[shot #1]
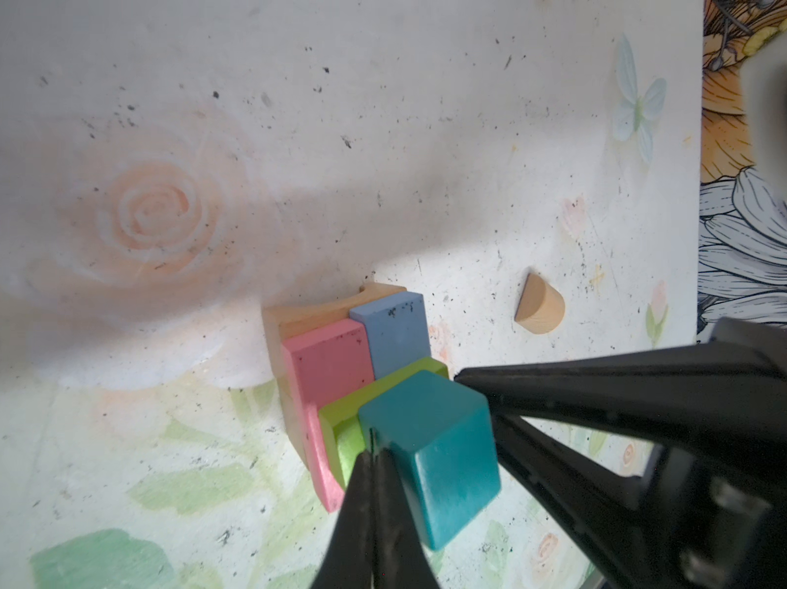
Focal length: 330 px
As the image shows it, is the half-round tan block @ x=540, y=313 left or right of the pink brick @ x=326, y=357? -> right
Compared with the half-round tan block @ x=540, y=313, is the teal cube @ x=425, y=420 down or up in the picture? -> down
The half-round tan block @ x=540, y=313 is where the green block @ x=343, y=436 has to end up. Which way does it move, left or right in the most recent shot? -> right
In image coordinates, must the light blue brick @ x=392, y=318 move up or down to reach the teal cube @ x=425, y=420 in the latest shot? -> down
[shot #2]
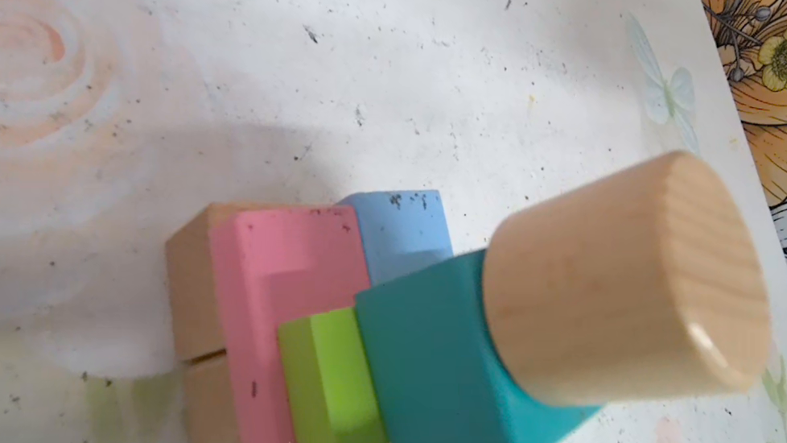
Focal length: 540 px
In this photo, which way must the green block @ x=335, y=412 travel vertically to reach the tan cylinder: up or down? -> up
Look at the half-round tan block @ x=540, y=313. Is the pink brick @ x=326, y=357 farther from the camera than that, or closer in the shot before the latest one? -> closer
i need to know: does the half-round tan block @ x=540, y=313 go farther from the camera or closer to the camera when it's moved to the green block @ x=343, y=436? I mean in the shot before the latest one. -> closer
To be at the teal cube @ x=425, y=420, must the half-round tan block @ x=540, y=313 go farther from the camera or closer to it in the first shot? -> closer
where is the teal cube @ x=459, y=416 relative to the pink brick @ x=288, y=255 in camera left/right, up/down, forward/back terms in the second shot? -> right 34 millimetres, down 21 millimetres, back 26 millimetres
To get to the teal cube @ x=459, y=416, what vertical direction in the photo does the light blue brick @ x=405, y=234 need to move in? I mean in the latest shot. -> down
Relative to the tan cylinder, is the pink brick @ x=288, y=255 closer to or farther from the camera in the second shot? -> farther
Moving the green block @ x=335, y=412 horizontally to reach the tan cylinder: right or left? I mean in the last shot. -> right
